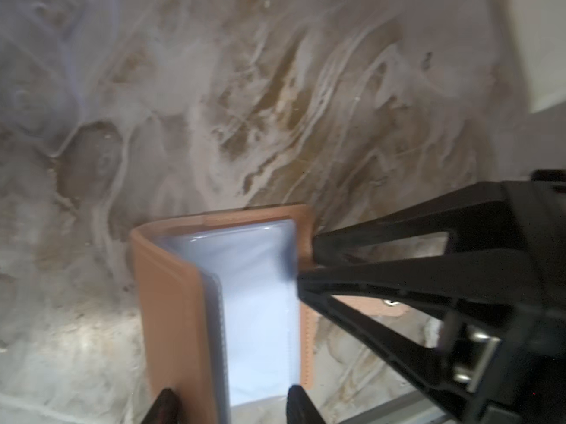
the spot at (82,247) distance from lens: 0.116 m
the spot at (419,283) depth value: 0.110 m
less depth (the spot at (305,71) vs the spot at (163,113)): the spot at (163,113)
the spot at (136,409) distance to camera: 0.134 m
